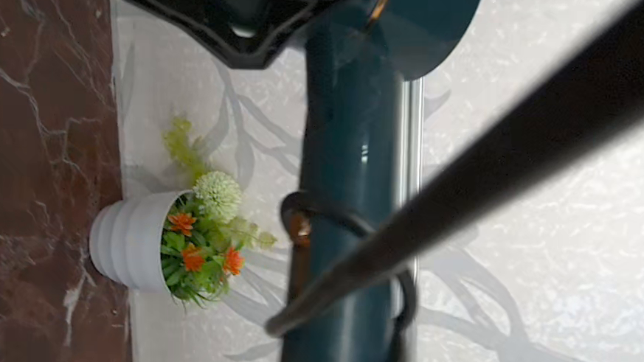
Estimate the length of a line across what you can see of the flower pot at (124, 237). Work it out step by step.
True size ≈ 9.9 cm
Opposite edges: (123, 283), (141, 197)
Size in pixels = √((141 - 123)² + (283 - 197)²) = 88 px
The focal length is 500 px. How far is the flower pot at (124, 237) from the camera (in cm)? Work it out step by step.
Distance = focal length × true size / size in pixels = 500 × 9.9 / 88 = 56.2 cm
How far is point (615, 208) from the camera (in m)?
0.533
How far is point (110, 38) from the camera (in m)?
0.640
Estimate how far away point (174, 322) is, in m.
0.720
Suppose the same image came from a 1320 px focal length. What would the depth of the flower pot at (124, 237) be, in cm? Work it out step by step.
Distance = focal length × true size / size in pixels = 1320 × 9.9 / 88 = 148.5 cm
